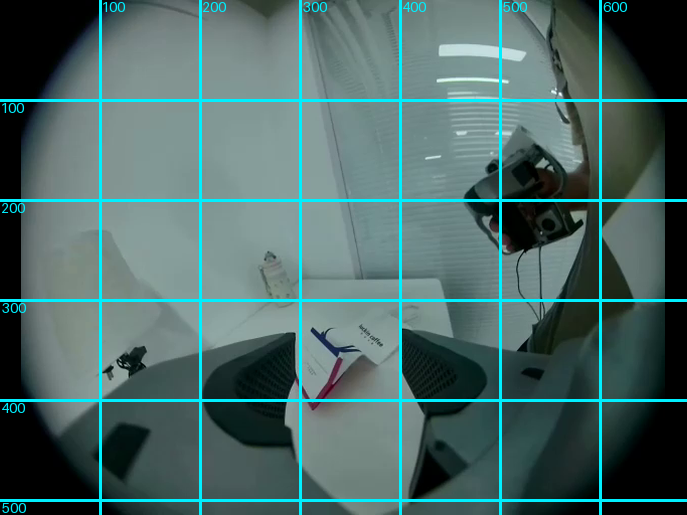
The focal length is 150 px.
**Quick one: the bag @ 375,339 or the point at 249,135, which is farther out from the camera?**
the point at 249,135

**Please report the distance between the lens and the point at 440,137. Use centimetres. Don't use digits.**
thirty-eight centimetres

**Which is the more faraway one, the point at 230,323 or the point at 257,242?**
the point at 257,242

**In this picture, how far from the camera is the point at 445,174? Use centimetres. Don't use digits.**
forty-two centimetres

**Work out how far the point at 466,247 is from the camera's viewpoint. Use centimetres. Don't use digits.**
forty-seven centimetres

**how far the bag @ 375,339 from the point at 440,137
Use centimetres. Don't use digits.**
sixty-three centimetres

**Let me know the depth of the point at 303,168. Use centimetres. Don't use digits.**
fifty-seven centimetres

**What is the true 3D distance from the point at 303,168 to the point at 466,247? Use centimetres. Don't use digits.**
seventy centimetres

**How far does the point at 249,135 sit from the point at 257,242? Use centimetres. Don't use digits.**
forty-six centimetres

